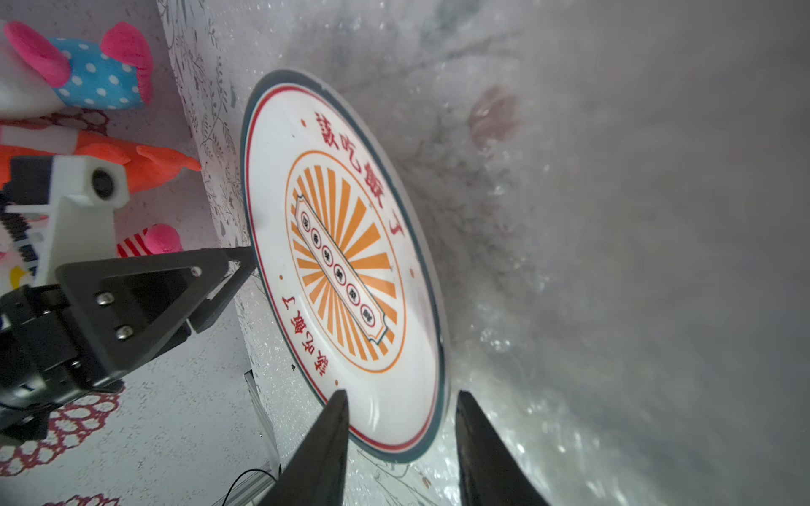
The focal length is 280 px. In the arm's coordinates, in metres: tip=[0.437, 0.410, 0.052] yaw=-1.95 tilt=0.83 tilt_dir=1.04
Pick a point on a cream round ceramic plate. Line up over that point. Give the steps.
Cream round ceramic plate: at (338, 239)
Going straight down, the gripper lands at: (433, 384)
Gap right in the picture ≈ -0.068 m
Gap up in the picture ≈ 0.035 m
Picture right, in the arm's axes = (cos(yaw), sin(yaw)) = (cos(-1.95), sin(-1.95)) = (-0.370, -0.929)
Picture up, in the arm's axes = (-sin(yaw), cos(yaw)) = (0.929, -0.370)
Move = gap right * picture right + gap up * picture up = -0.068 * (-0.370, -0.929) + 0.035 * (0.929, -0.370) = (0.058, 0.050) m
Goal = tip + move = (0.437, 0.410) + (0.058, 0.050) = (0.495, 0.460) m
Distance to move = sqrt(0.058^2 + 0.050^2) = 0.077 m
Lined up already (within 0.02 m)? 0.077 >= 0.02, so no
